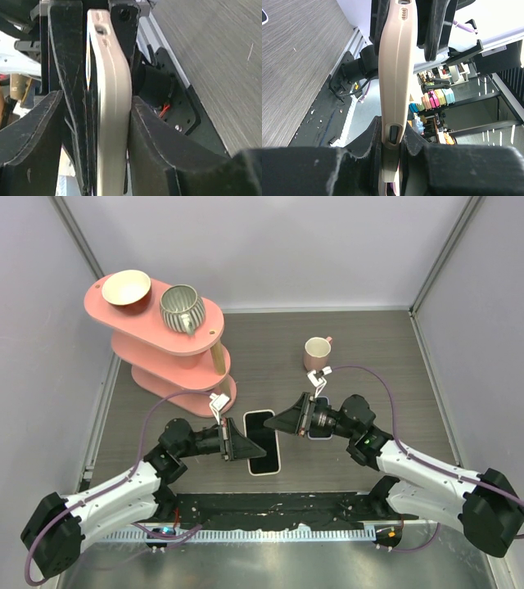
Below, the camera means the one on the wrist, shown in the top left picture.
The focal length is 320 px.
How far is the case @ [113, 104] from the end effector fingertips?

35 millimetres

